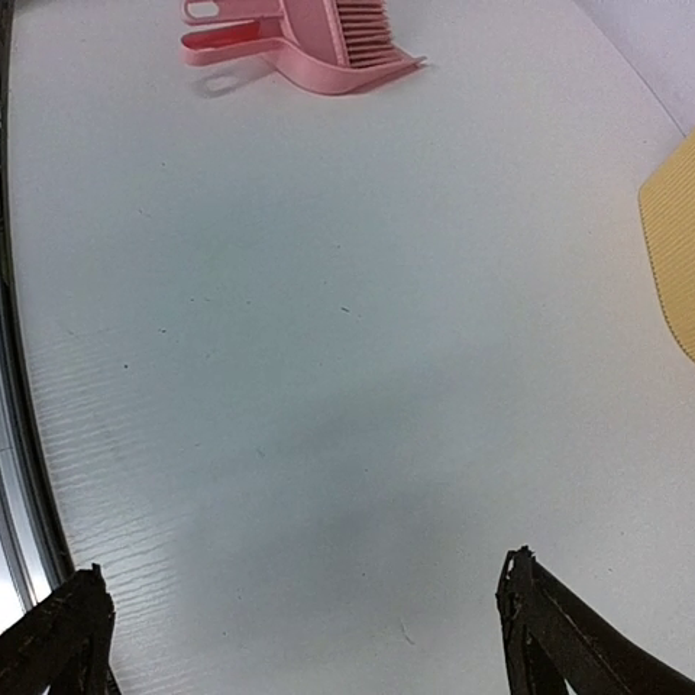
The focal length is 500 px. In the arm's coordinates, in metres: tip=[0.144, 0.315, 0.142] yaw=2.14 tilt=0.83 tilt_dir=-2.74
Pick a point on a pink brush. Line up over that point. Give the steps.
Pink brush: pixel (332, 47)
Where the gripper would land: (251, 557)
Offset right in the picture ≈ 0.047 m
Offset up in the picture ≈ 0.342 m
Picture right, in the arm's axes = (cos(yaw), sin(yaw)) = (cos(2.14), sin(2.14)) = (-0.539, 0.842)
Picture up, in the arm's axes = (-sin(yaw), cos(yaw)) = (-0.842, -0.539)
Move = offset right × picture right + offset up × picture up = 0.047 × (-0.539, 0.842) + 0.342 × (-0.842, -0.539) = (-0.313, -0.145) m
Goal = tip + move = (0.144, 0.315) + (-0.313, -0.145) = (-0.169, 0.170) m
Length of the move = √((-0.313)² + (-0.145)²) = 0.345 m
Lined up to begin with (within 0.02 m)? 0.345 ≥ 0.02, so no
